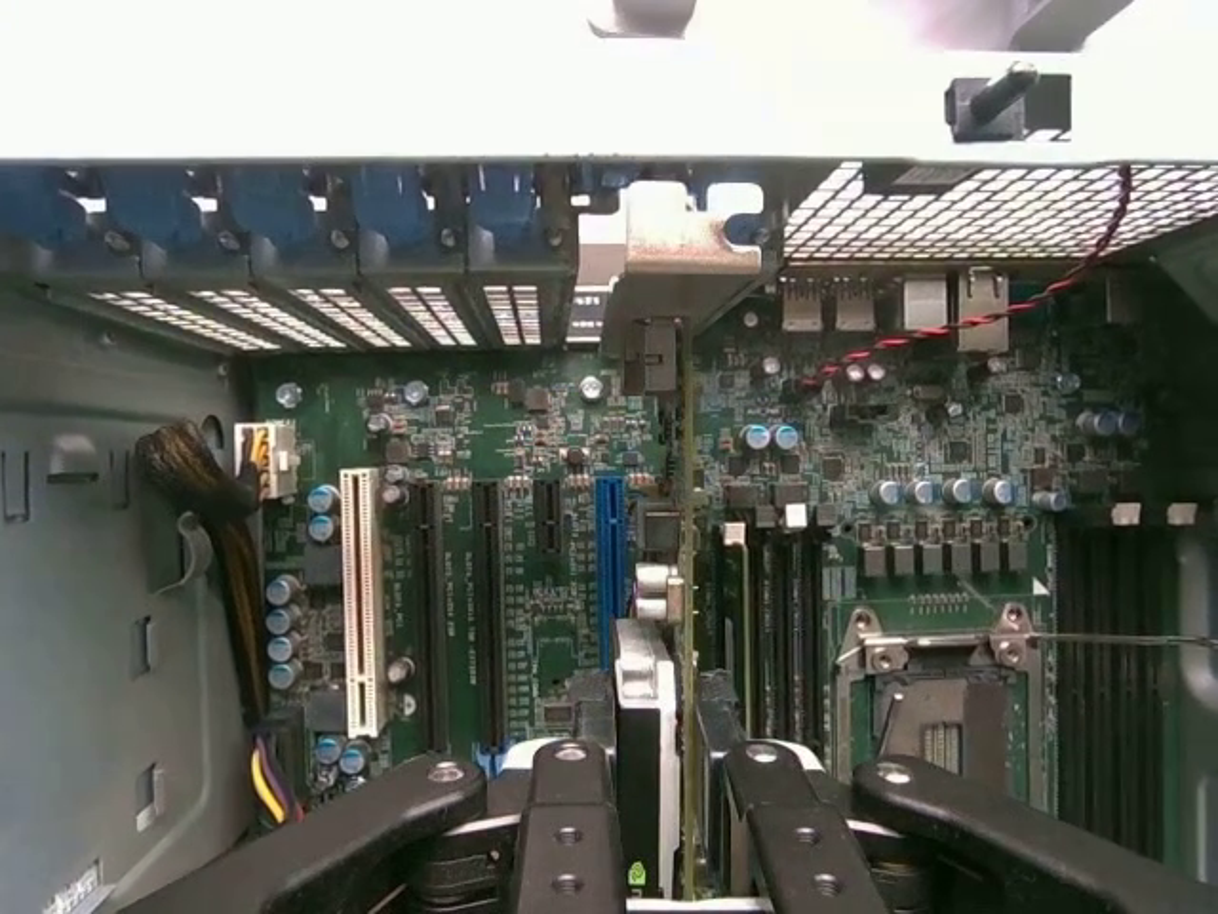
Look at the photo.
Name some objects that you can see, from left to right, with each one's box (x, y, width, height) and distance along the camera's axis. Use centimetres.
- black power cable bundle: [135, 421, 133, 304], 17.9 cm
- green motherboard: [255, 297, 887, 510], 26.1 cm
- red twisted wire: [801, 164, 333, 223], 22.1 cm

